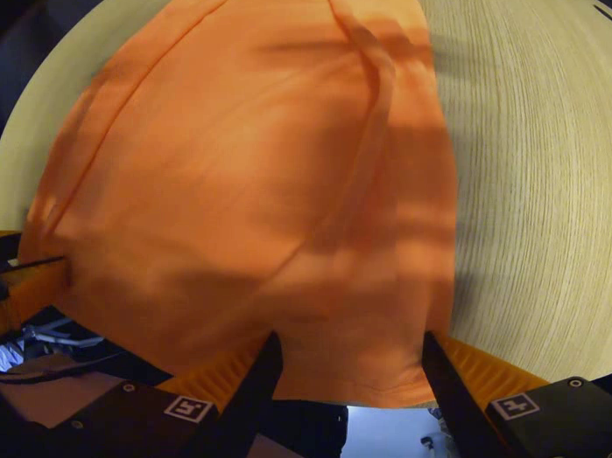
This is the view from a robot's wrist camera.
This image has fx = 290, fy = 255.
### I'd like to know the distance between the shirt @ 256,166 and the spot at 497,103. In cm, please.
14.7 centimetres

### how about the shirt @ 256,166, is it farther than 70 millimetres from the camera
Yes

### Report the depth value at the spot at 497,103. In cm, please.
12.3 centimetres

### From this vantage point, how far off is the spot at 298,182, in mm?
135 millimetres

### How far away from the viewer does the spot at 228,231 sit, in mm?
139 millimetres

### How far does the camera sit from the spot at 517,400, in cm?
5.4 centimetres

